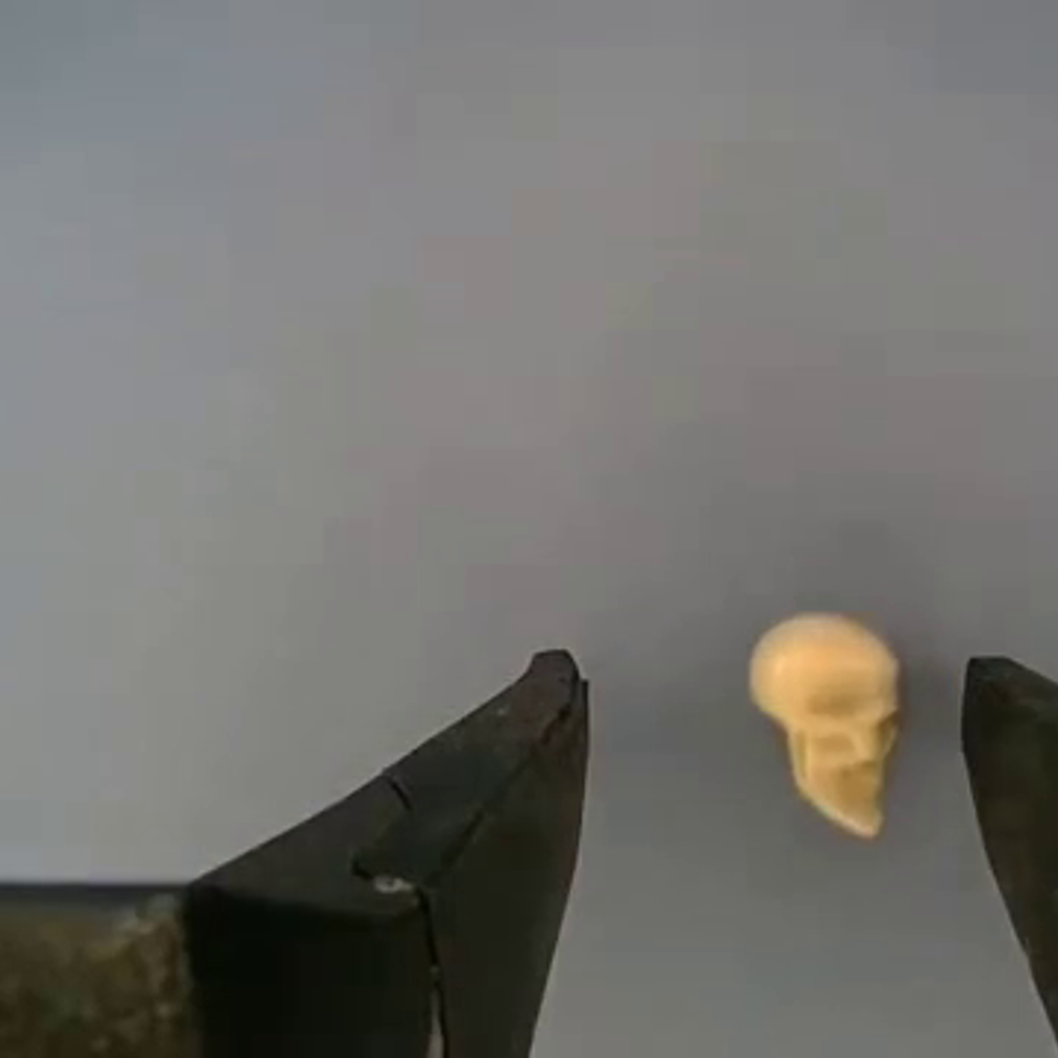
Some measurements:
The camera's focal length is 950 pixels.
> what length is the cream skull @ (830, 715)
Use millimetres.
Looks like 23 mm.
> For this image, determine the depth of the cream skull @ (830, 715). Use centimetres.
I'd say 10 cm.
